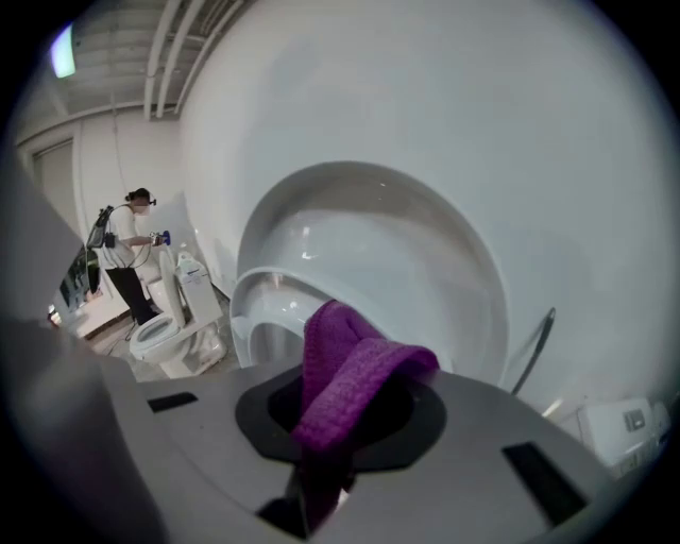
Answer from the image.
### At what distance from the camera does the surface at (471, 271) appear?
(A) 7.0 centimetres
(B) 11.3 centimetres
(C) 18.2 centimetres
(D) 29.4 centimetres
B

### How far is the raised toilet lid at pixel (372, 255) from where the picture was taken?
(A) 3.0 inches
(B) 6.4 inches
B

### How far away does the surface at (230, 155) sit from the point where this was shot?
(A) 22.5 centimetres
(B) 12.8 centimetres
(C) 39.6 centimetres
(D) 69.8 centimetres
D

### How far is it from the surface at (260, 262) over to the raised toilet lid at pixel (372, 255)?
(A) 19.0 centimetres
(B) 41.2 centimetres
A

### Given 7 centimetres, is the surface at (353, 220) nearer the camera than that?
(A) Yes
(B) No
B

